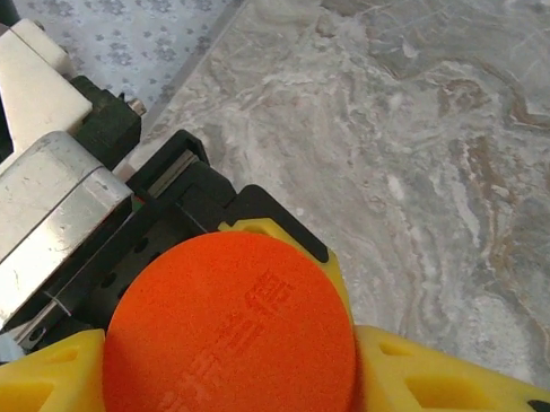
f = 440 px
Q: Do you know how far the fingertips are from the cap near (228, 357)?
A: 1.4 cm
